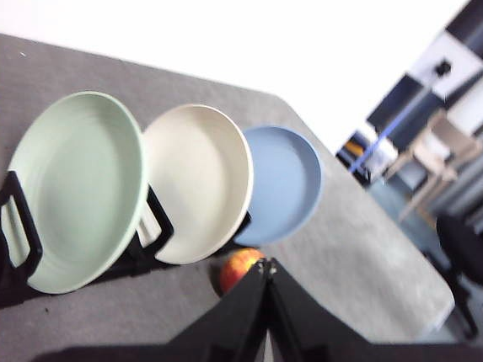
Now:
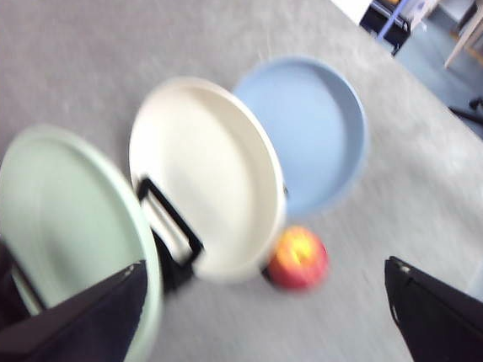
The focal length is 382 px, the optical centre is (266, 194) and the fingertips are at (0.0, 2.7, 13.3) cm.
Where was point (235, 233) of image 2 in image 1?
[201, 228]
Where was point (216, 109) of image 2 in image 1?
[211, 128]
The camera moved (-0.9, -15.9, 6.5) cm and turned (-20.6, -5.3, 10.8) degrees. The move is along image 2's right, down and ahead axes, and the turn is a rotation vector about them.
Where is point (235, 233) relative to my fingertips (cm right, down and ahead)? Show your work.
In image 1: (201, 228)
Lens distortion: small
With the camera's turn undone = (201, 228) rotated by (20.6, 5.3, -10.8) degrees = (230, 98)
Shift in y = 98 - 233 = -135 px
Pixels from centre = 98 - 194 = -96 px
Depth = (focal length * move down - pixels from centre * move ahead) / shift = (382 * (-15.9) - (-96) * 6.5) / (-135) = (-6073.8 - (-624)) / (-135) = -5449.8 / (-135) = 40.4 cm
Right of the camera = (x - centre x) * depth / focal length = (235 - 266) * 40.4 / 382 = -3.3 cm
Down from the camera = (y - centre y) * depth / focal length = (233 - 194) * 40.4 / 382 = 4.1 cm
From the fingertips = (right, down, depth) - fingertips = (-3.3, 4.1, 40.4) - (0.0, 2.7, 13.3) = (-3.3, 1.4, 27.1) cm
Between the fingers? no
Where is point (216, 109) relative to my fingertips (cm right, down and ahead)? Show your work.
In image 1: (211, 128)
Lens distortion: small
With the camera's turn undone = (211, 128) rotated by (20.6, 5.3, -10.8) degrees = (215, -17)
Shift in y = -17 - 109 = -126 px
Pixels from centre = -17 - 194 = -211 px
Depth = (focal length * move down - pixels from centre * move ahead) / shift = (382 * (-15.9) - (-211) * 6.5) / (-126) = (-6073.8 - (-1371.5)) / (-126) = -4702.3 / (-126) = 37.3 cm
Right of the camera = (x - centre x) * depth / focal length = (216 - 266) * 37.3 / 382 = -4.9 cm
Down from the camera = (y - centre y) * depth / focal length = (109 - 194) * 37.3 / 382 = -8.3 cm
From the fingertips = (right, down, depth) - fingertips = (-4.9, -8.3, 37.3) - (0.0, 2.7, 13.3) = (-4.9, -11.0, 24.0) cm
Between the fingers? no
